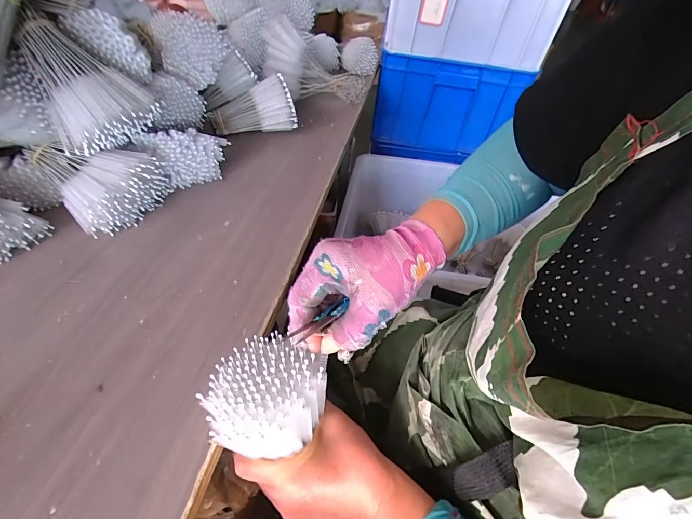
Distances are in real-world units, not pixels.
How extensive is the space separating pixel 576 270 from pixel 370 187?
2.572 feet

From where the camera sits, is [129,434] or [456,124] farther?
[456,124]

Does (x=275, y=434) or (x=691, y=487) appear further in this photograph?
(x=275, y=434)

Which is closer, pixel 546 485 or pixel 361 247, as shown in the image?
pixel 546 485

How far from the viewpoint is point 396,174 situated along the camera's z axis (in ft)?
3.105

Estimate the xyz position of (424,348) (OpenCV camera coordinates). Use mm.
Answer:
(80, 91, 355)

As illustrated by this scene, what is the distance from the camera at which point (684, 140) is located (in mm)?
153

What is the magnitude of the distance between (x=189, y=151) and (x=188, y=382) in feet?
1.025

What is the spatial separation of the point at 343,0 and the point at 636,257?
105.81 inches

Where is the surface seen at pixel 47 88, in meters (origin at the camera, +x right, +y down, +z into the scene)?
(-0.310, -0.178, 0.361)

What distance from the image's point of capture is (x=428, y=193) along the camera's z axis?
0.956 meters

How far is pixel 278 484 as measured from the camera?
0.249m

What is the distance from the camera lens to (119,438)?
0.253 metres

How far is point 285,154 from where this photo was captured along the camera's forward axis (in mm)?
567

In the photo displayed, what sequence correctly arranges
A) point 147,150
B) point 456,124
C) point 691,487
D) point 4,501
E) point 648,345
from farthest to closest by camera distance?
point 456,124 → point 147,150 → point 4,501 → point 648,345 → point 691,487

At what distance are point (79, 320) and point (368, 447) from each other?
28.5 centimetres

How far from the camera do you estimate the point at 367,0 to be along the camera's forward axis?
2.289 m

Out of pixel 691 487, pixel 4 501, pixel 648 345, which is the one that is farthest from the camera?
pixel 4 501

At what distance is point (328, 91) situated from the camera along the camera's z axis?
0.696 metres

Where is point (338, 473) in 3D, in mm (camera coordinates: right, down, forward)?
(-5, 159, 257)

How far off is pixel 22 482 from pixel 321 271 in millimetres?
242

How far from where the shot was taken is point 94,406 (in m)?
0.268

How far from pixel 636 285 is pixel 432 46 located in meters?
0.835
